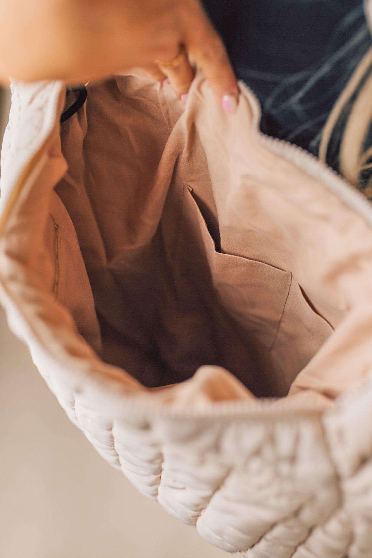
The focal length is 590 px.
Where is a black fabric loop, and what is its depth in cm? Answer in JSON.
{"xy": [75, 104], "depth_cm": 46.5}
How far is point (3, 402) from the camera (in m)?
0.69
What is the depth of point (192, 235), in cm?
55.6
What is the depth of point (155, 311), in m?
0.62
